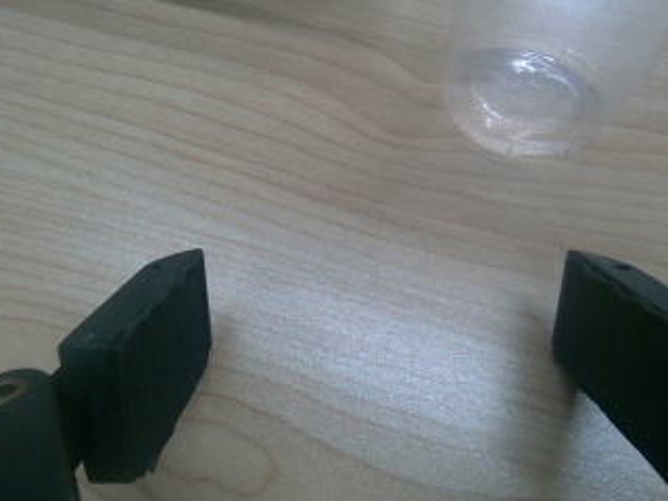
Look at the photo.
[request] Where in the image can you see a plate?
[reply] no plate in view
[request] Depth-wise, which is further back, the point at (284, 466) or the point at (355, 199)?
[reply] point at (355, 199)
